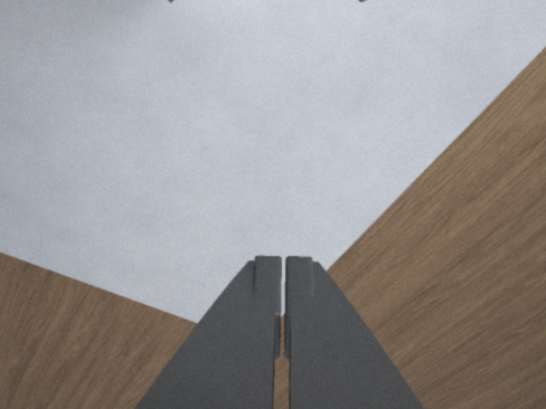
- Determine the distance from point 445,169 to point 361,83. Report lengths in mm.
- 891 mm.
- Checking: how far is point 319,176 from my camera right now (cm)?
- 48.3 cm.
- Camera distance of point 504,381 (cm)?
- 184.9 cm.
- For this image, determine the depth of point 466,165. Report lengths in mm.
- 1221 mm.
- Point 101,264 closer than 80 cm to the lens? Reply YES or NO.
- YES.
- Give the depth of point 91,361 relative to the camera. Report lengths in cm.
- 182.4 cm.
